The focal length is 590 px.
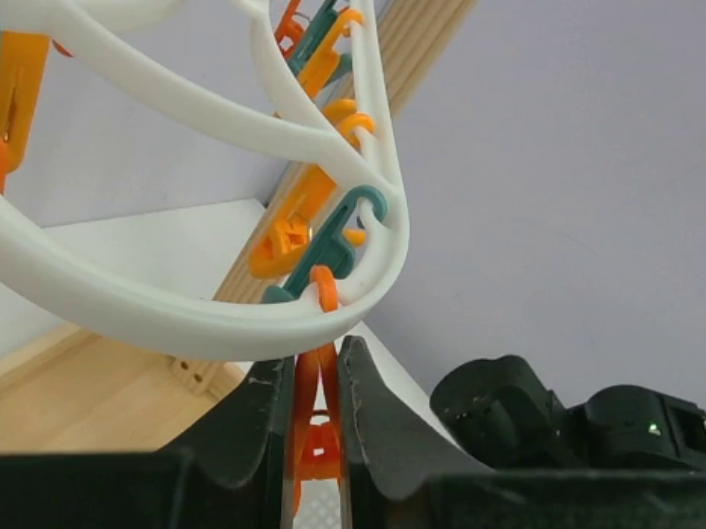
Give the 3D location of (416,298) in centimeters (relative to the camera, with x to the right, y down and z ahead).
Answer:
(10.0, 5.5, 95.0)

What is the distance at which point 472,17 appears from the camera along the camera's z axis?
81.7cm

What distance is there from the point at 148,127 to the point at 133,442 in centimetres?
37.7

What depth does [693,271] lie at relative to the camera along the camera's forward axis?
28.84 inches

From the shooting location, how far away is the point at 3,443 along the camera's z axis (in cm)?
50.6

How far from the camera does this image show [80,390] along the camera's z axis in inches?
23.04

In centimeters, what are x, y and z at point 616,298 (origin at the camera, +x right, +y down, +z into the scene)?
(34.0, 4.5, 78.7)

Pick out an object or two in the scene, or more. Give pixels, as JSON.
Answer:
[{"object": "orange peg", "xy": [309, 434]}]

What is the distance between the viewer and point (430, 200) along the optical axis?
2.971 feet

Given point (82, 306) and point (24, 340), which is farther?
point (24, 340)

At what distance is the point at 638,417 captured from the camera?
384mm

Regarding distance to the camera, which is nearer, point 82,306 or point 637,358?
point 82,306

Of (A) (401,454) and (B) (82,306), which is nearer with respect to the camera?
(A) (401,454)

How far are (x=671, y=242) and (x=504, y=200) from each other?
0.214 m

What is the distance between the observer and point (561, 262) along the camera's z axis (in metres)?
0.816

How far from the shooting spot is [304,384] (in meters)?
0.131

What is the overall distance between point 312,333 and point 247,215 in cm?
87.5

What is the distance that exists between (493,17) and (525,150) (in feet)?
0.594
